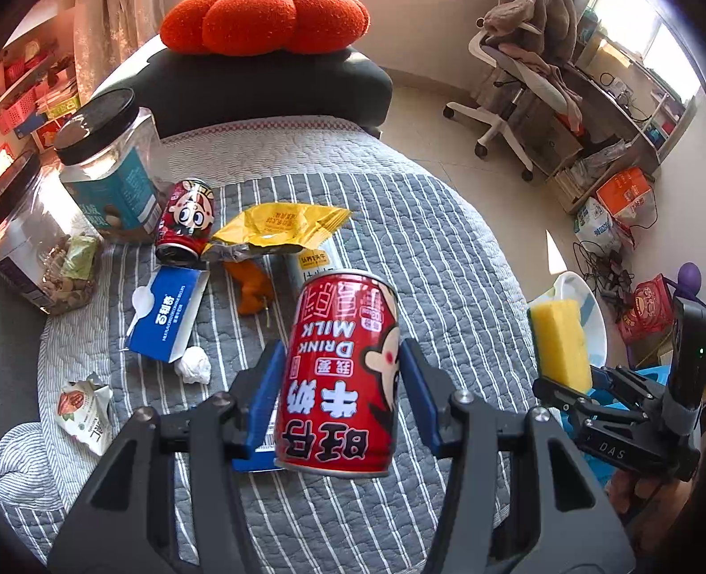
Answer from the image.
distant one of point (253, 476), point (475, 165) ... point (475, 165)
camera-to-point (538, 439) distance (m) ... 0.056
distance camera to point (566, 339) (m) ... 0.161
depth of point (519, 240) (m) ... 0.867
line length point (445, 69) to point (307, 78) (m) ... 1.451
